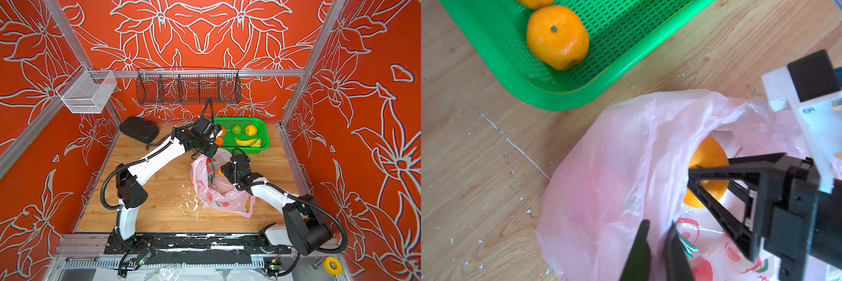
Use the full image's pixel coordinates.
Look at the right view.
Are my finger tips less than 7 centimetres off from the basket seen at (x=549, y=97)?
No
